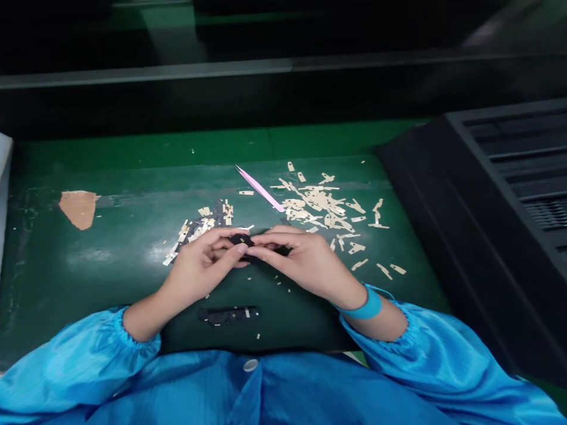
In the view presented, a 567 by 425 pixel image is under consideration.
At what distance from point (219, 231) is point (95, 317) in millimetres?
207

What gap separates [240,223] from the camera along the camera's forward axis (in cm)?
30.7

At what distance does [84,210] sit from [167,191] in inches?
5.83

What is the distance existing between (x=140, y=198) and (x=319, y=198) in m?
0.310

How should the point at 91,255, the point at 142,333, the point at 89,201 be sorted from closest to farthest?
the point at 142,333 < the point at 91,255 < the point at 89,201

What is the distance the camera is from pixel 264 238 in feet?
0.809

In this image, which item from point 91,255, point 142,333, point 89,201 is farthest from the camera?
point 89,201

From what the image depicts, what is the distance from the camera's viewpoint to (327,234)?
342mm

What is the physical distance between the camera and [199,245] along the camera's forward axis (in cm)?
20.8

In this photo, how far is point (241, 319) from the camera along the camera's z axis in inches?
9.82

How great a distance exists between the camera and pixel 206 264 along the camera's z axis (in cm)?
21.3

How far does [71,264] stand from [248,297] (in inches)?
11.06

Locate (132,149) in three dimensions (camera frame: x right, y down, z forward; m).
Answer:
(-0.297, -0.170, 0.314)

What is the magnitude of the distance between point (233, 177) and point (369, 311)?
0.971 feet

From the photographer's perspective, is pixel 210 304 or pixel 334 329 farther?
pixel 334 329

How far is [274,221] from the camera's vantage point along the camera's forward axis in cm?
32.5

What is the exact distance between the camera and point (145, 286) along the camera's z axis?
23.5cm

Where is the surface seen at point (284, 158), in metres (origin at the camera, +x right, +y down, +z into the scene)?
(-0.001, -0.134, 0.369)

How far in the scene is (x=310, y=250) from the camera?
0.740 feet

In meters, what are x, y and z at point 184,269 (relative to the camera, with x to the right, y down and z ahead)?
(-0.112, 0.088, 0.195)

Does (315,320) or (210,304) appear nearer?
(210,304)

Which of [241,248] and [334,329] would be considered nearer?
[241,248]

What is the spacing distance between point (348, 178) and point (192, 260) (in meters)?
0.323
